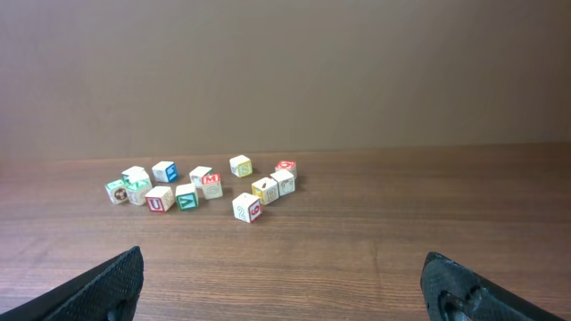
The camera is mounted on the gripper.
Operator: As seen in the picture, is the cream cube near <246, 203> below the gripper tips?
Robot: Nope.
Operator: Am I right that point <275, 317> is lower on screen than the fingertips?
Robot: Yep.
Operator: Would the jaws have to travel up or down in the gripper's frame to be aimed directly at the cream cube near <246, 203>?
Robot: Move down.
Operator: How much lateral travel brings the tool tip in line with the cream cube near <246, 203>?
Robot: Just about 53 mm left.
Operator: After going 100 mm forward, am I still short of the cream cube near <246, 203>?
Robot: yep
